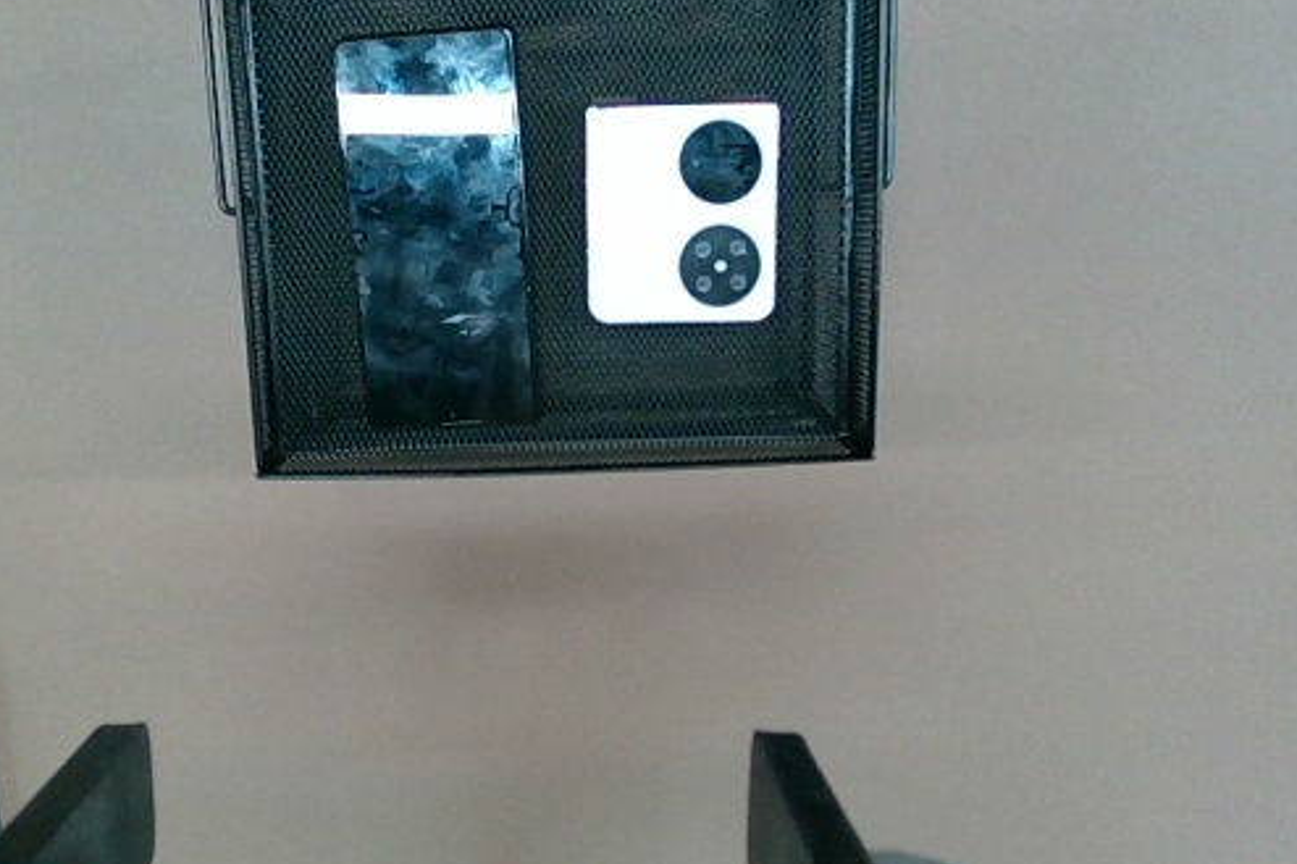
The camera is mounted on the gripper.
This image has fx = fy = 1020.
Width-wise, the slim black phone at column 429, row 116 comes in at 7 cm.
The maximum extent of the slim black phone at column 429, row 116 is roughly 16 cm.
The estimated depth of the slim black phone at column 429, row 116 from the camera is 40 cm.
